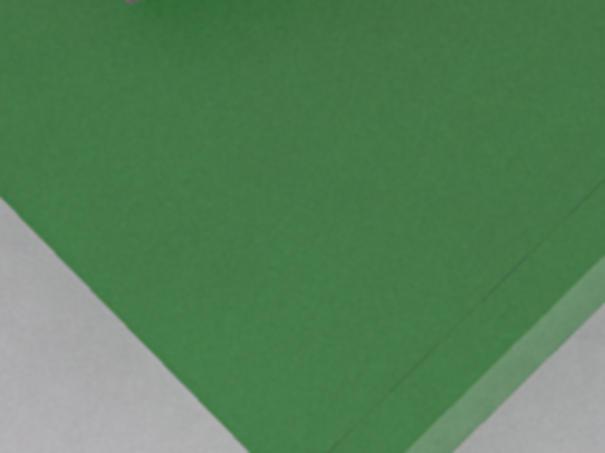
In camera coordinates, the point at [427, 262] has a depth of 756mm.
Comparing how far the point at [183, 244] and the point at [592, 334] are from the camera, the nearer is the point at [183, 244].
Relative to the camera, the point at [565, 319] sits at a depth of 869mm.
